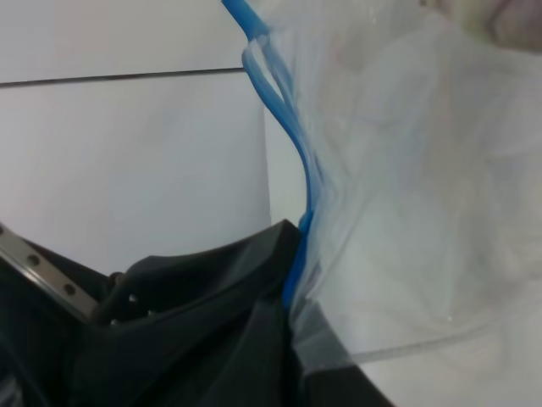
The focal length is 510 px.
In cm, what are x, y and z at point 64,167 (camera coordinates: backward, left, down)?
(-74.3, 29.5, -5.7)

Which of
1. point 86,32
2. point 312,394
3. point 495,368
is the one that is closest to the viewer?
point 312,394

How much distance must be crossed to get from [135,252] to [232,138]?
0.240 meters

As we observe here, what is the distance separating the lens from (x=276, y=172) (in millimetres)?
803

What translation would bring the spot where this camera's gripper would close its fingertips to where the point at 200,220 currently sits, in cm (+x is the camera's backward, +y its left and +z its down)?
(-71.6, 11.7, -0.8)

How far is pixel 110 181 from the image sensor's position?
769 mm

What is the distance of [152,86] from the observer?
0.733m

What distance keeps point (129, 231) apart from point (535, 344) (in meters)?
0.629

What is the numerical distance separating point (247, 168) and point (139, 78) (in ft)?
0.712

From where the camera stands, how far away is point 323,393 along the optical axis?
8.0cm

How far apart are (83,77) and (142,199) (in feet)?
0.647

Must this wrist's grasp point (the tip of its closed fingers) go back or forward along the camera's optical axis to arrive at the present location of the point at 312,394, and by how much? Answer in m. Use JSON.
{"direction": "back", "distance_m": 0.040}

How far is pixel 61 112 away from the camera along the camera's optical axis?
71.3 cm

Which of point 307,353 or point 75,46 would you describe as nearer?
point 307,353

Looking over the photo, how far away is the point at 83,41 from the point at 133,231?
0.289 m

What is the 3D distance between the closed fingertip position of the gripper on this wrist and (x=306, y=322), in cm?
1.8

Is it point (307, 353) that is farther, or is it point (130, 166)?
point (130, 166)

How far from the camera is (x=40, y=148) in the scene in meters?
0.725

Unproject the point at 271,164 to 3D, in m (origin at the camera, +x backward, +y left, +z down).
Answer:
(-0.822, -0.004, -0.069)

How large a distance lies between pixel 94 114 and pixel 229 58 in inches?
8.14

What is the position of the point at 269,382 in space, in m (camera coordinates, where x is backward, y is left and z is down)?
(-0.083, 0.000, 0.028)

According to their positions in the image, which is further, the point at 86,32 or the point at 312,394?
the point at 86,32

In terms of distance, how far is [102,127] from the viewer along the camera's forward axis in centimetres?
73.6

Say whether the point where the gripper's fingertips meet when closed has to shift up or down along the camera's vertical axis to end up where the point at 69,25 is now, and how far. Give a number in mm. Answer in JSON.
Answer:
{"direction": "up", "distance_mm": 266}

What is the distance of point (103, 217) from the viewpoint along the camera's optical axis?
0.787m

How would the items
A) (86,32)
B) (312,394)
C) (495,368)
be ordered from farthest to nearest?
(86,32)
(495,368)
(312,394)

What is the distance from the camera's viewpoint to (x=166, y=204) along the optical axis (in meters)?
0.808
